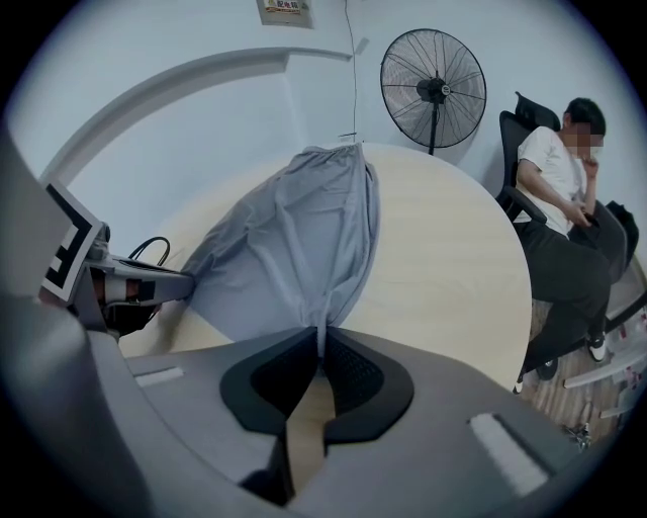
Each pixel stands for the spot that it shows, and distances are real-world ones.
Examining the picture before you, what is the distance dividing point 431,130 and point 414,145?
1.333 ft

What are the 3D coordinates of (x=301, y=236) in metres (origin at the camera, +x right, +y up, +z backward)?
(-0.026, 0.019, -0.170)

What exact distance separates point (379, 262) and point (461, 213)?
0.16m

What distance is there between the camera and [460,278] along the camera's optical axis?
4.54 inches

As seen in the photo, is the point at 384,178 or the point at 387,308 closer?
the point at 387,308

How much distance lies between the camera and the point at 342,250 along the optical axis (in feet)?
0.49

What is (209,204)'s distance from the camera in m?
0.37

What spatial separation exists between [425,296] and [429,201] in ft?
0.53

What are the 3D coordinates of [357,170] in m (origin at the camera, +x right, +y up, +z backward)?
(0.067, 0.171, -0.291)

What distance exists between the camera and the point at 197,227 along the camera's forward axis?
0.948ft

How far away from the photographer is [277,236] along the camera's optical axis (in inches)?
7.07

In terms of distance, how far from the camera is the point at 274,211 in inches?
8.59

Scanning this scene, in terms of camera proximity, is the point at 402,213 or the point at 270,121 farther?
the point at 270,121

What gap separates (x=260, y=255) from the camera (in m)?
0.17

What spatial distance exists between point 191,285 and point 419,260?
27.7 centimetres

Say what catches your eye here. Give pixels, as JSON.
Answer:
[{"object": "standing fan", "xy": [432, 76]}]

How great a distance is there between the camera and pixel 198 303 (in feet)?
0.50

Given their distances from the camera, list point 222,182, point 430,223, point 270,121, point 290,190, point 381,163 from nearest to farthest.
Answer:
point 430,223 < point 290,190 < point 381,163 < point 222,182 < point 270,121
